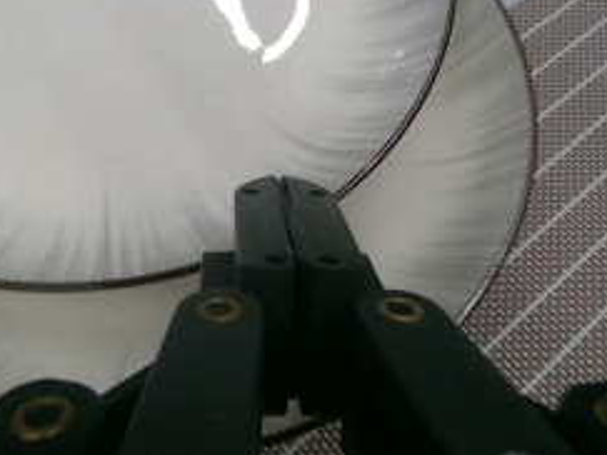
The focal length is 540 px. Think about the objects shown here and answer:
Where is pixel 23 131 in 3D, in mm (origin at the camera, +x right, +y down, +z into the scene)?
(-86, -30, 156)

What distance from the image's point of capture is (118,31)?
0.172 meters

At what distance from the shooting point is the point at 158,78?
0.553ft

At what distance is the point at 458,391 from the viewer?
0.194 ft

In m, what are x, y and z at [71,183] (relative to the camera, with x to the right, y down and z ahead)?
(-0.069, -0.013, 0.153)

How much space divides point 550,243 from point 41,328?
13.9 centimetres

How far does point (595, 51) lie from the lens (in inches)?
7.77

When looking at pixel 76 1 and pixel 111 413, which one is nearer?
pixel 111 413

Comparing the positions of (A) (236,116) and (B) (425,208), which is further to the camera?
(A) (236,116)

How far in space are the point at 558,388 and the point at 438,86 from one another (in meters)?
0.082

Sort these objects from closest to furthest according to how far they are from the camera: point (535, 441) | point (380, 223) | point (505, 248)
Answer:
point (535, 441), point (505, 248), point (380, 223)

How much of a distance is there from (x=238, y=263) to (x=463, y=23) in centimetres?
10.2

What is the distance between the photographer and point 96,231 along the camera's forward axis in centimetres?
14.6

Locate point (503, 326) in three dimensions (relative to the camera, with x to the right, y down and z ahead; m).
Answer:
(0.052, 0.026, 0.151)

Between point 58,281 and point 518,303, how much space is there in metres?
0.121

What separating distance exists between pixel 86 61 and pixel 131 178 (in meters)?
0.045

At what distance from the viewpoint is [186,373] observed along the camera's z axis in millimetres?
60

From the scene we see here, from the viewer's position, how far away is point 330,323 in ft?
0.263

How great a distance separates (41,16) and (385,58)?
0.112m

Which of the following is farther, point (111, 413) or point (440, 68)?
point (440, 68)

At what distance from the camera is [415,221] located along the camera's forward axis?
0.137 m

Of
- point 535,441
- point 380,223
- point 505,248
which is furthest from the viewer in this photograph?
point 380,223

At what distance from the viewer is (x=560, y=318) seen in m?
0.154
